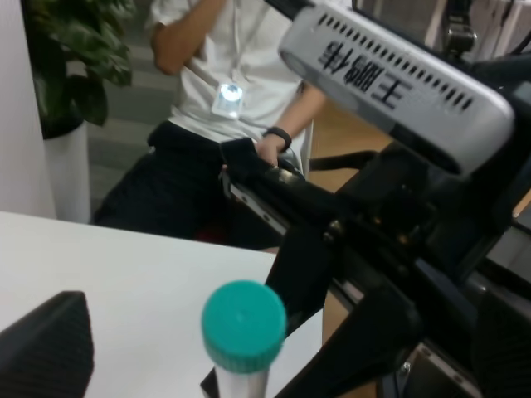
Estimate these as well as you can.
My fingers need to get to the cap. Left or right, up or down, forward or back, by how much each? left: 10 millimetres, down: 0 millimetres, back: 1 millimetre
